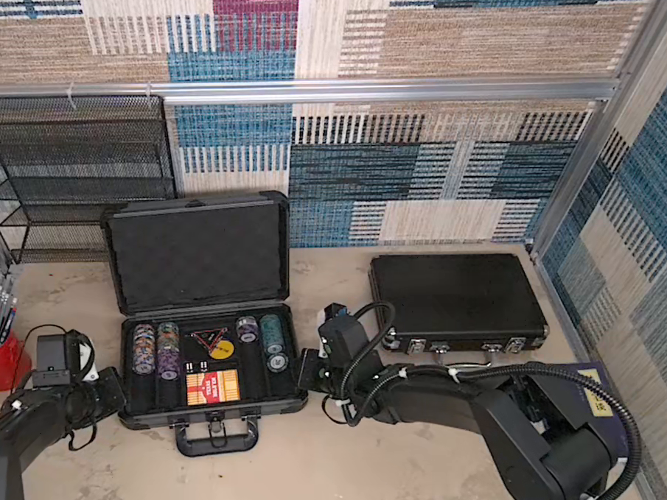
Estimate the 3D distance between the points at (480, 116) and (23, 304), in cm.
96.6
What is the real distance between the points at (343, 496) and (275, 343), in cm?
29.2
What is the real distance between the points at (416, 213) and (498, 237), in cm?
21.5
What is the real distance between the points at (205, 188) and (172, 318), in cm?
27.9
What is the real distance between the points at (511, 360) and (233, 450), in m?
0.549
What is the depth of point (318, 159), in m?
1.101
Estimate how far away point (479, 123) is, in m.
1.040
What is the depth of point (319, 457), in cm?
93.4
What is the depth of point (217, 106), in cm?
100.5
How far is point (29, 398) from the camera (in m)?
0.679
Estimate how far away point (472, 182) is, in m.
1.150
